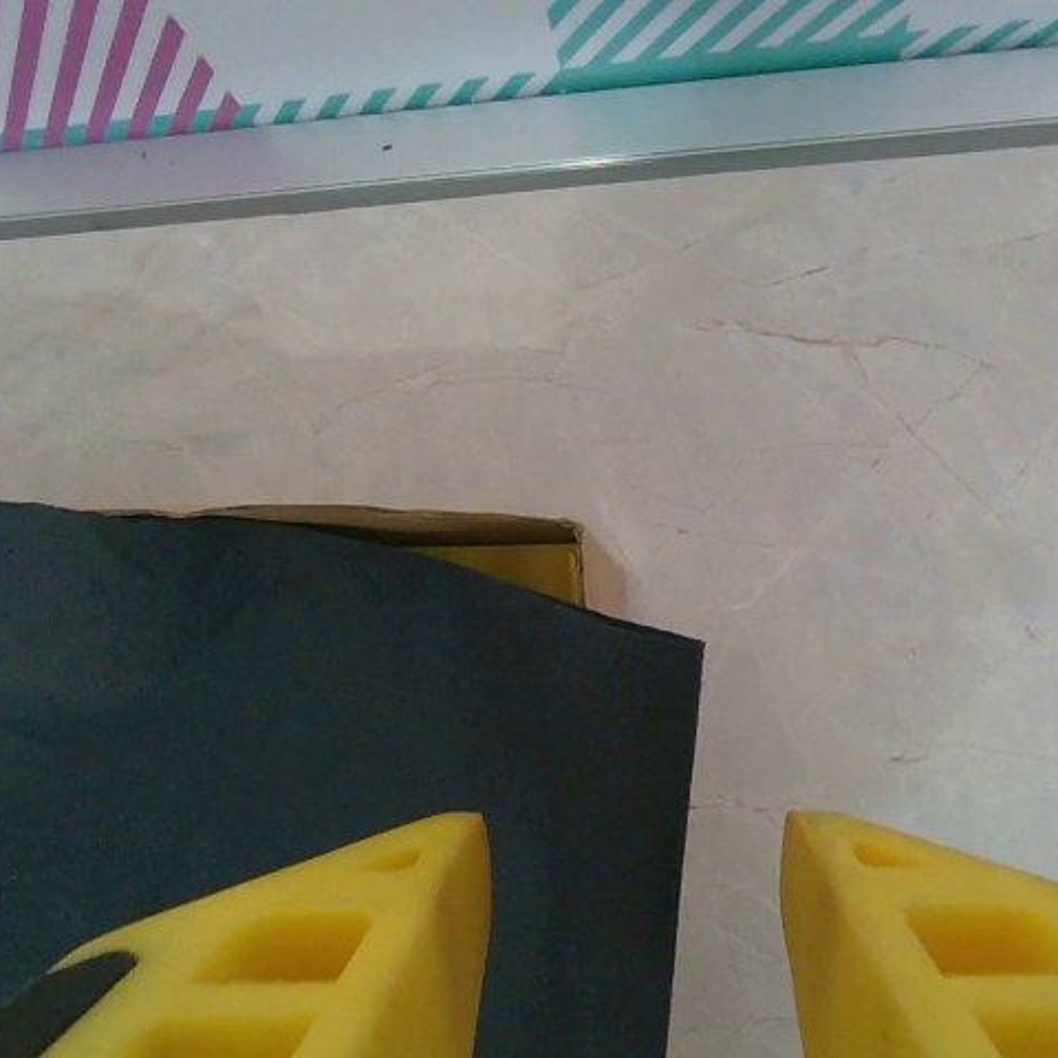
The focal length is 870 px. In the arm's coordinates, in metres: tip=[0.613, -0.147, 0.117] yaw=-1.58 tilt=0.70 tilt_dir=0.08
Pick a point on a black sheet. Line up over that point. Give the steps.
Black sheet: at (186, 706)
Where the gripper would land: (640, 846)
Gap right in the image: about -0.077 m
Gap up in the image: about 0.018 m
Image right, in the arm's axes = (cos(yaw), sin(yaw)) = (cos(-1.58), sin(-1.58)) = (-0.009, -1.000)
Image up, in the arm's axes = (-sin(yaw), cos(yaw)) = (1.000, -0.009)
Move = gap right * image right + gap up * image up = -0.077 * (-0.009, -1.000) + 0.018 * (1.000, -0.009) = (0.019, 0.077) m
New position = tip + move = (0.613, -0.147) + (0.019, 0.077) = (0.632, -0.070) m
Length of the move = sqrt(0.019^2 + 0.077^2) = 0.079 m
Lined up to begin with (within 0.02 m)? 0.079 >= 0.02, so no
